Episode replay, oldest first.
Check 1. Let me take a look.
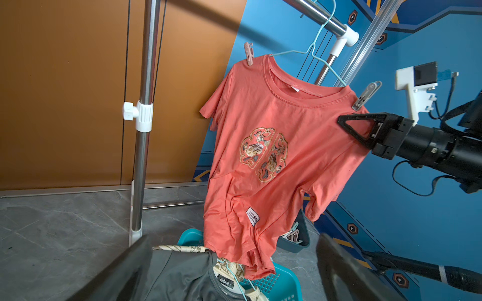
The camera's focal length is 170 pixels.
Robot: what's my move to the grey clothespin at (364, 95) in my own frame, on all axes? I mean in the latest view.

Right by 10.1 in, up by 1.0 in, forward by 11.0 in

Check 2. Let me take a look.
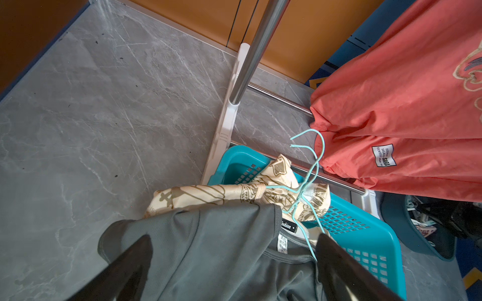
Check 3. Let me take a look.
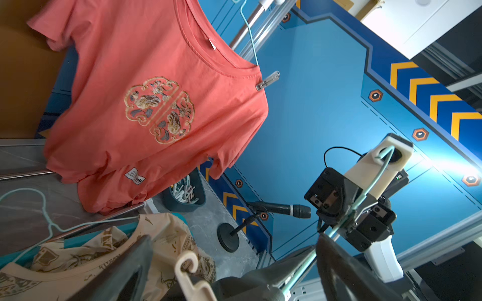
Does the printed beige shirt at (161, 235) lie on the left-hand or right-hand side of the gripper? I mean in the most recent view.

Left

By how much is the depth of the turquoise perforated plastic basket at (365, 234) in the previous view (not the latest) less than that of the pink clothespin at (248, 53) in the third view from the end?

4.1 in

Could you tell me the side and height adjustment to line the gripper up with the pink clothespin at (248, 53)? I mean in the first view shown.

Right by 1.3 in, up by 3.7 in

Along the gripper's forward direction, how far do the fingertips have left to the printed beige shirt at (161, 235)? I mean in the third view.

9.0 in

